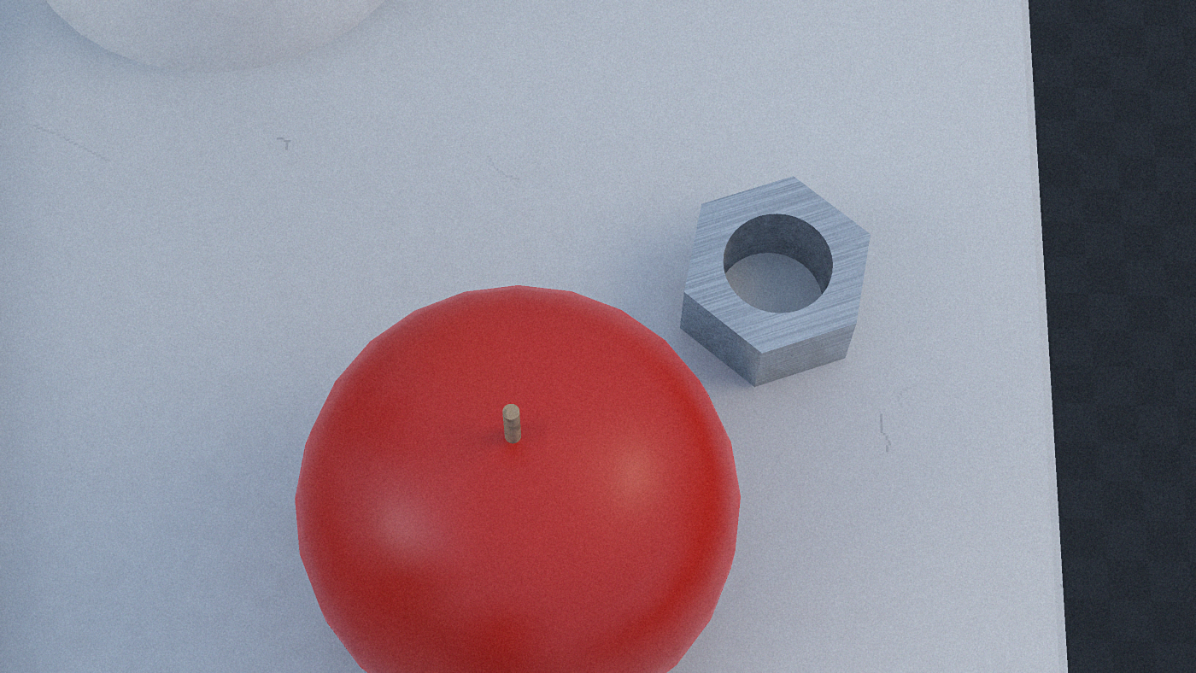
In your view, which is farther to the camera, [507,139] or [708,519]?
[507,139]

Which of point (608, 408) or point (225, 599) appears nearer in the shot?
point (608, 408)

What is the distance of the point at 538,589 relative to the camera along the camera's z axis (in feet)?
0.986

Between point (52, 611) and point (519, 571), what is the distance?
0.352 feet

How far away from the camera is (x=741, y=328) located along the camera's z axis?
0.366 meters

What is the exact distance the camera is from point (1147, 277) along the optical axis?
105.7 cm

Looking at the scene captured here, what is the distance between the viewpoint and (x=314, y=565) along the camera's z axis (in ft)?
1.046

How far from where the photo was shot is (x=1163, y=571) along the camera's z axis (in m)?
0.994

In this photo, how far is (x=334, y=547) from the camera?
1.022 feet

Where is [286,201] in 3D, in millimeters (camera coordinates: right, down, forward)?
(-61, -26, 395)

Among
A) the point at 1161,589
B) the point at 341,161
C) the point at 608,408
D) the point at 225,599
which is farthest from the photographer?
the point at 1161,589

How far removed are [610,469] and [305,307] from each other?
0.340 ft

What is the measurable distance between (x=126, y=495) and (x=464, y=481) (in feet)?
0.316

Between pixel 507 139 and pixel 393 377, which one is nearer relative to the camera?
pixel 393 377

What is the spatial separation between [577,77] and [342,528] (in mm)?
132

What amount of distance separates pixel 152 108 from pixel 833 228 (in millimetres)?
139

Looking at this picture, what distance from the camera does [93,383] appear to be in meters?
0.379

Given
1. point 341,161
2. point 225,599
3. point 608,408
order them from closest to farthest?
point 608,408 < point 225,599 < point 341,161

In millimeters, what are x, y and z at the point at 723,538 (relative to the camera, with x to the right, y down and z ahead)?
(20, 32, 319)

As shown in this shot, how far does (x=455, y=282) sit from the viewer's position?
388 mm

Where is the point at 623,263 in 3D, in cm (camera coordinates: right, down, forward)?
(0.5, -1.4, 39.0)

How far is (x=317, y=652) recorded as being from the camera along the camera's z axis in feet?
1.179
